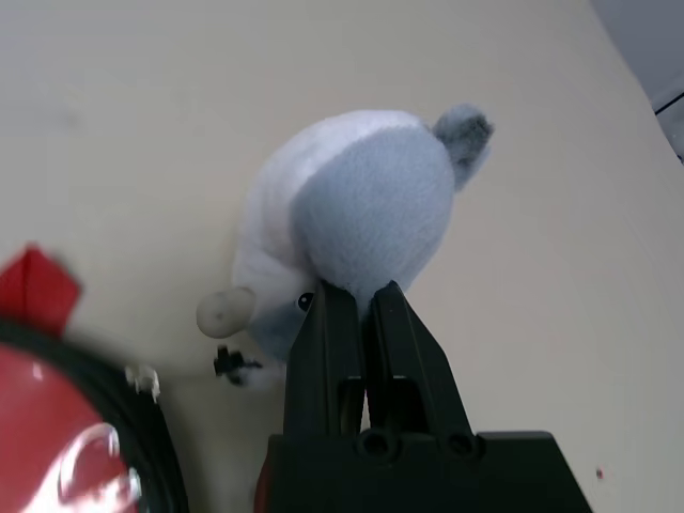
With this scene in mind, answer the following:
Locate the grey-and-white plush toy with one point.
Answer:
(374, 208)

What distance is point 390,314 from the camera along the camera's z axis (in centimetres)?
10.6

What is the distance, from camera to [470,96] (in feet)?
1.105

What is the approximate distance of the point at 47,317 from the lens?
16.7 cm

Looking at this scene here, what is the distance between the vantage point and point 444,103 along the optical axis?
32.2 cm

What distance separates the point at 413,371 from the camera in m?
0.087

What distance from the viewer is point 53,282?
17.2 cm

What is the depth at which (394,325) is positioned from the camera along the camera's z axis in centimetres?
10.2
